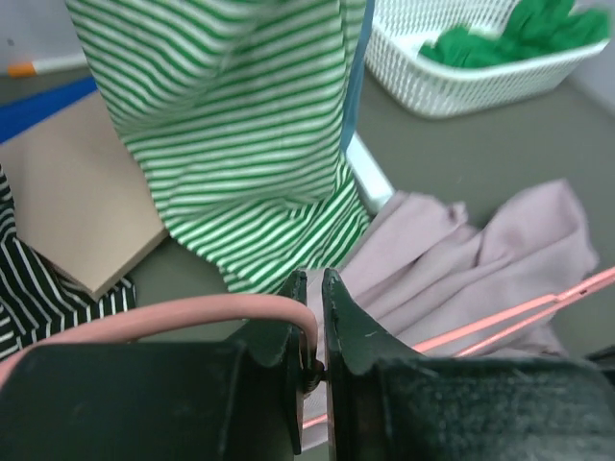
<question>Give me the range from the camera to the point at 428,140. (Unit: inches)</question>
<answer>19.9</answer>
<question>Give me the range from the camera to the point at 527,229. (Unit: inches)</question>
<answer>15.2</answer>
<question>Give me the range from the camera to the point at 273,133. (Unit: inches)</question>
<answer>11.5</answer>
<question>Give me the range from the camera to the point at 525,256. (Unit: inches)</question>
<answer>14.4</answer>
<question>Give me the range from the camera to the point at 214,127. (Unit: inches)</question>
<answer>12.2</answer>
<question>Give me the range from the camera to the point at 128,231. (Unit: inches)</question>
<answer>13.0</answer>
